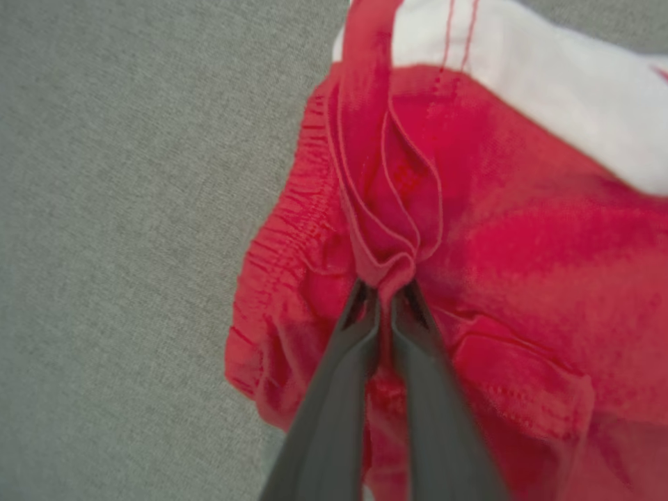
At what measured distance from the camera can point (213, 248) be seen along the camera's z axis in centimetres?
15.0

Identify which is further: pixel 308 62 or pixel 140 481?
pixel 140 481

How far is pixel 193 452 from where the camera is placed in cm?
15.9

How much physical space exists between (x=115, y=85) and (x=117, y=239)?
69 mm

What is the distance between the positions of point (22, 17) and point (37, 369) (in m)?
0.17

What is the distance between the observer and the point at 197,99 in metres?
0.15

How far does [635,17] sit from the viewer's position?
0.402 ft

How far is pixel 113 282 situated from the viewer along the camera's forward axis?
0.529 ft

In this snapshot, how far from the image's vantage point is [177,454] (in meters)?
0.16

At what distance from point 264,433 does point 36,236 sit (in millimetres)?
139

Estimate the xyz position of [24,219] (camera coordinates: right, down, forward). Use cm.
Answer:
(-14.5, -1.5, 17.0)

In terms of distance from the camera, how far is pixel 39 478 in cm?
18.8

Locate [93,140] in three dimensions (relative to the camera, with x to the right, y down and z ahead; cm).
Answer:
(-10.7, -4.9, 16.1)

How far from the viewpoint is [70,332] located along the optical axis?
0.17 metres

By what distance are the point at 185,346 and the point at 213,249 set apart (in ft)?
0.14

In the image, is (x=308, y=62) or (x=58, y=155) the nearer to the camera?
(x=308, y=62)
